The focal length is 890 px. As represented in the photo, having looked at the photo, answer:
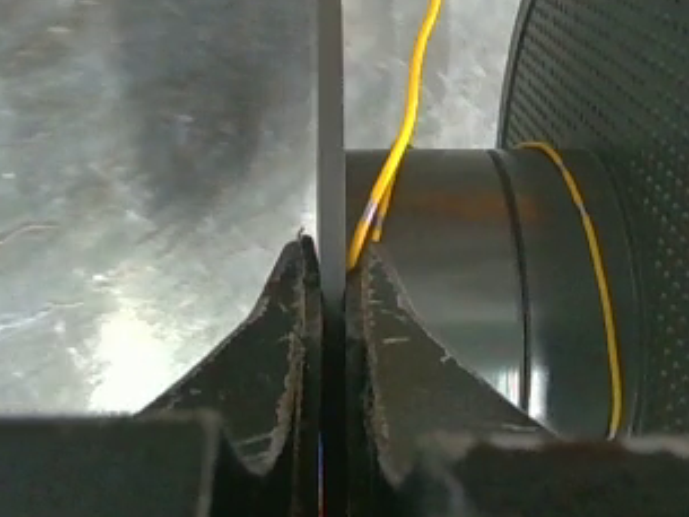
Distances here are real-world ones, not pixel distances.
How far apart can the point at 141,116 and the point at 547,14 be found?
131 mm

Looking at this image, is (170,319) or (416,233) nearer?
(416,233)

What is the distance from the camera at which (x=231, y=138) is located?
300 millimetres

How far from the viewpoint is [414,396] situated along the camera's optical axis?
86mm

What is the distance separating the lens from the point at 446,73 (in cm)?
34.3

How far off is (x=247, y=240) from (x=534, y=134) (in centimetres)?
13.2

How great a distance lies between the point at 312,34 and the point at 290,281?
0.189 meters

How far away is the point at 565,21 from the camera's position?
0.203 metres

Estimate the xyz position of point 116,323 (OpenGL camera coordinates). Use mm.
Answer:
(-79, -22, -311)

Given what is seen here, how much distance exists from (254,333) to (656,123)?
9.0 cm

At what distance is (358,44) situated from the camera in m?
0.311

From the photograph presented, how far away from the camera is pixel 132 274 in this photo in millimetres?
304

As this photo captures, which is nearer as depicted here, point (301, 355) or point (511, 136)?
point (301, 355)

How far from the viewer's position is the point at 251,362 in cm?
9.6

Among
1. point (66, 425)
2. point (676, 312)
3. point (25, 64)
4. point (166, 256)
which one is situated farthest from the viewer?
point (166, 256)

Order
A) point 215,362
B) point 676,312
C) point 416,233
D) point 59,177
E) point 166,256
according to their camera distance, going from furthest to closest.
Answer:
point 166,256 → point 59,177 → point 416,233 → point 676,312 → point 215,362

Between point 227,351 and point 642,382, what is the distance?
93mm

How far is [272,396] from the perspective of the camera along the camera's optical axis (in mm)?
87

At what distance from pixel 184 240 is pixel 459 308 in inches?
6.24

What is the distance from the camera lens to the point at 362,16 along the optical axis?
306mm

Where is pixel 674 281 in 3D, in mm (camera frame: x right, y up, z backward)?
(56, -4, -151)

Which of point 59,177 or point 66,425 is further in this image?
point 59,177

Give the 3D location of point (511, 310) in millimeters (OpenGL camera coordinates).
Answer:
(32, -10, -173)
